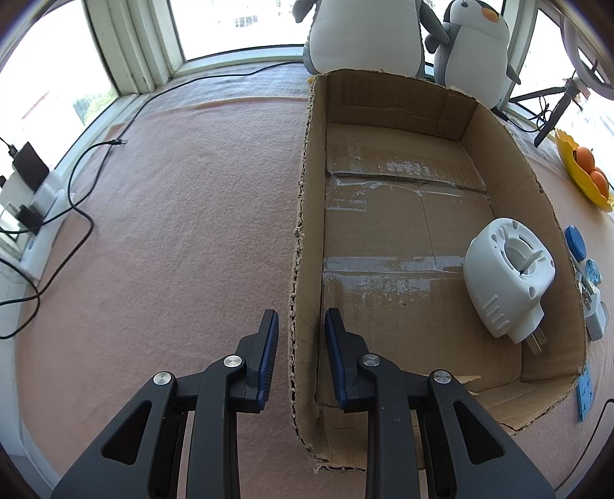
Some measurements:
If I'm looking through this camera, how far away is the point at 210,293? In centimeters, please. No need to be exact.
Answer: Around 15 centimeters
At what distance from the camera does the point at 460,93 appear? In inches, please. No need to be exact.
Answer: Around 6 inches
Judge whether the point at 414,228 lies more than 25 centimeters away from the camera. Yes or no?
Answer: No
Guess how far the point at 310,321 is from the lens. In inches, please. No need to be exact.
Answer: Around 4 inches
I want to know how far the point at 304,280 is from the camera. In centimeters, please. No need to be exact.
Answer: Around 9 centimeters
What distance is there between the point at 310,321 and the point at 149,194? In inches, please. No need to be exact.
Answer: Around 8 inches
